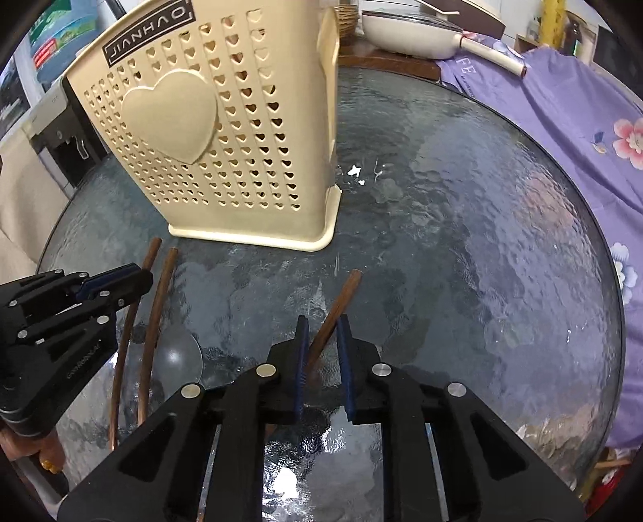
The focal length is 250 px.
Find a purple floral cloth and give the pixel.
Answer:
[583, 133]

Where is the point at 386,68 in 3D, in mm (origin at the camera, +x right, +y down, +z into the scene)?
(159, -463, 454)

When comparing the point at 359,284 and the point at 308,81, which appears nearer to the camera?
the point at 308,81

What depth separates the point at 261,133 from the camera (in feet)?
0.288

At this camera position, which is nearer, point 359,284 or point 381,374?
point 381,374

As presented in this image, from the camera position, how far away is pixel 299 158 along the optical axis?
0.323ft

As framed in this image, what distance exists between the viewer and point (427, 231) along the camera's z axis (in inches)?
6.39

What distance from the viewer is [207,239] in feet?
0.547

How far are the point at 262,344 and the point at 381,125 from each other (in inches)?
9.71

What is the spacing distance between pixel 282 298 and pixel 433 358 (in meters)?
0.094

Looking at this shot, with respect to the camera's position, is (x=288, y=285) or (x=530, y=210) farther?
(x=530, y=210)

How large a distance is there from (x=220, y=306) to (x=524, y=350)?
0.198m

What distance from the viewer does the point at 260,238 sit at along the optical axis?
15.9 centimetres

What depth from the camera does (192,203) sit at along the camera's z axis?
0.139 meters

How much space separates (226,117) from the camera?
8.1cm

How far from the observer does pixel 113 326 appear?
0.284 feet

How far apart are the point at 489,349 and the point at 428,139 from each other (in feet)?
0.703

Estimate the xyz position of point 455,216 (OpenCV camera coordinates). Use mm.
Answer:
(103, -33, 168)
